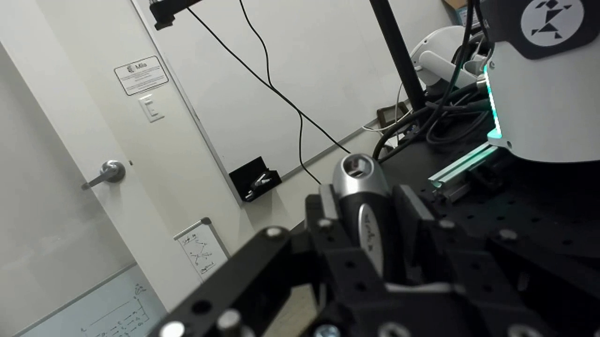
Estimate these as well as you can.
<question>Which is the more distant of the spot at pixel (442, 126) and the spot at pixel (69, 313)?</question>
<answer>the spot at pixel (69, 313)</answer>
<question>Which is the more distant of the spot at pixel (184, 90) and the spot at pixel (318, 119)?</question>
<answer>the spot at pixel (318, 119)</answer>
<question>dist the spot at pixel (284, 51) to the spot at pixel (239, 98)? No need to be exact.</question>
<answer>about 0.4 metres</answer>
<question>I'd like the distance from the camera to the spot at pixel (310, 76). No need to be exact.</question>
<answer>about 1.8 metres</answer>
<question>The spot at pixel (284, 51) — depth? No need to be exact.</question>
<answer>about 1.7 metres</answer>
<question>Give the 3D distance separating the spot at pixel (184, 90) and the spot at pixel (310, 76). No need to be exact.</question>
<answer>about 0.7 metres</answer>
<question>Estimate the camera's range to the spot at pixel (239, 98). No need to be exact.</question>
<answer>about 1.6 metres</answer>
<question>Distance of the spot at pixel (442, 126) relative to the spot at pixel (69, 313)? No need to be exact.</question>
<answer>about 1.5 metres</answer>
